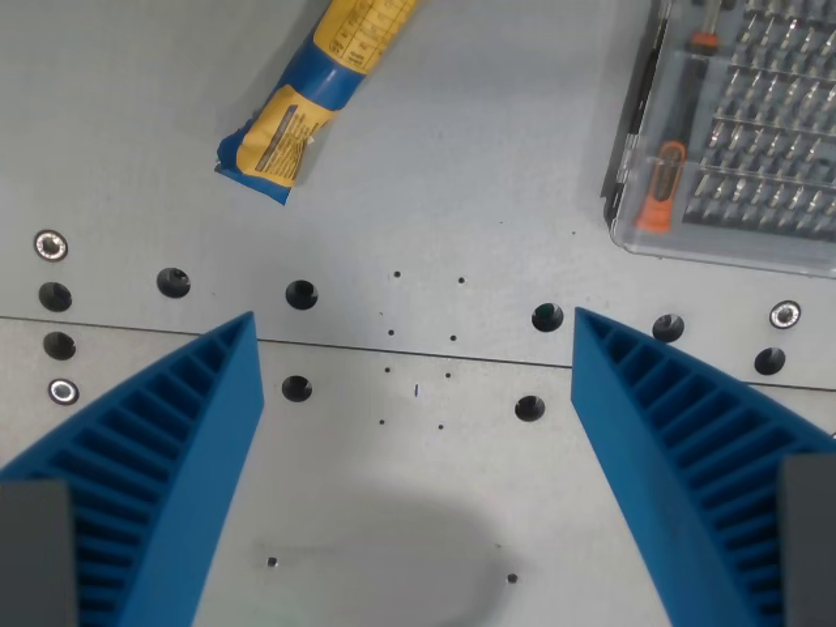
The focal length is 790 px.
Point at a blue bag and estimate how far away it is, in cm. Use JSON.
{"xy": [314, 98], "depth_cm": 36.7}
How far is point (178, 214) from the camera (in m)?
0.426
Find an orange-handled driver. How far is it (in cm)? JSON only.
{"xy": [662, 183], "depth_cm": 40.5}
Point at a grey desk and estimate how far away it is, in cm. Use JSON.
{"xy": [431, 196], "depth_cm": 42.5}
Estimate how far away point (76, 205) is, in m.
0.422
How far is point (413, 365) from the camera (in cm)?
47.0
